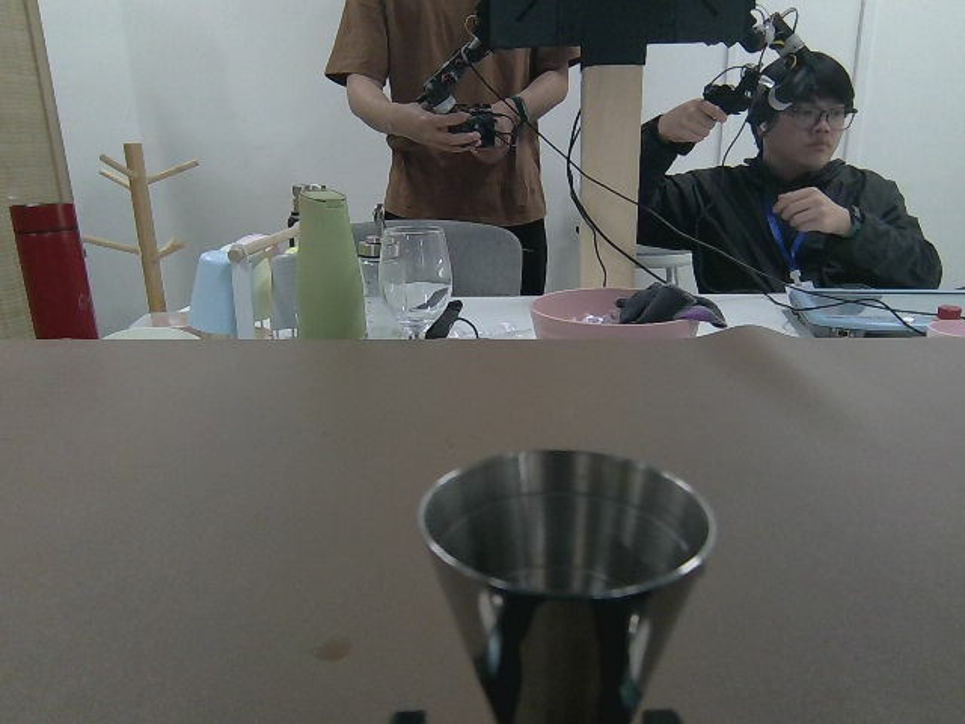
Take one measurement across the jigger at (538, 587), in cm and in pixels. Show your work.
True span ≈ 3.7 cm
Opposite edges: (442, 587), (689, 587)
Apparent span = 689 - 442 = 247 px
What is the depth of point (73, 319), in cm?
79.5
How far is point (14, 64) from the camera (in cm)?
150.7
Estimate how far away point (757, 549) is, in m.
0.311
